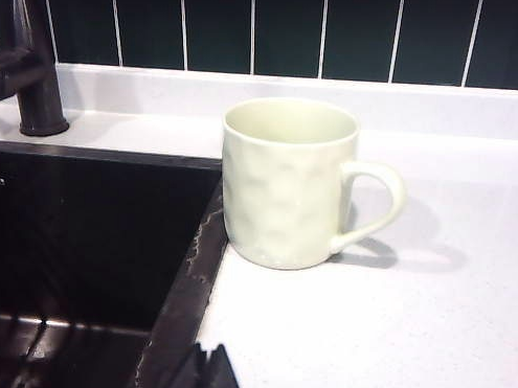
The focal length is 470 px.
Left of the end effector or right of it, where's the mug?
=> right
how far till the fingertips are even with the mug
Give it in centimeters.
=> 17.3 cm more.
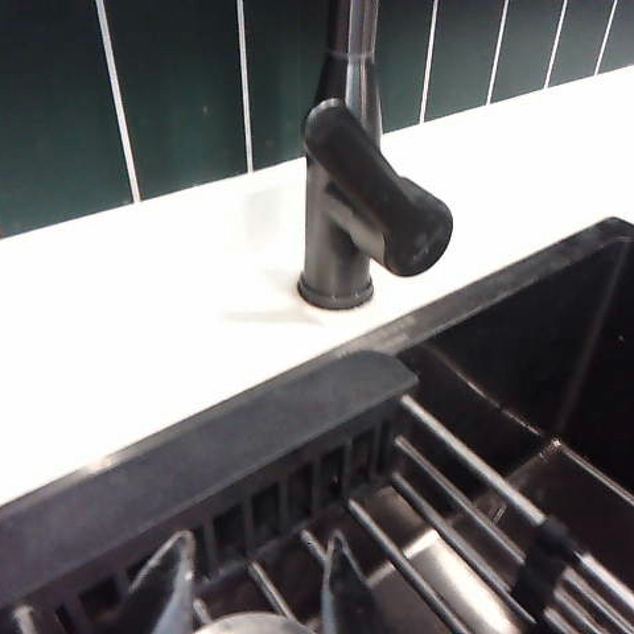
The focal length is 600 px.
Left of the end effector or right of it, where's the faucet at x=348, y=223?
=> right
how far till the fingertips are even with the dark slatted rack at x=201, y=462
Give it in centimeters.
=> 13.6 cm more.
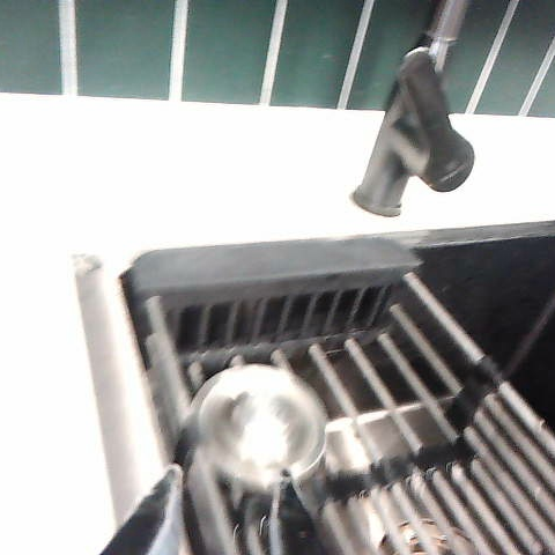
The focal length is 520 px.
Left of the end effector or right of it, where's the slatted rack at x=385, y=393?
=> right
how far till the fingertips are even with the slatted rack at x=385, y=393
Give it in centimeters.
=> 22.7 cm more.
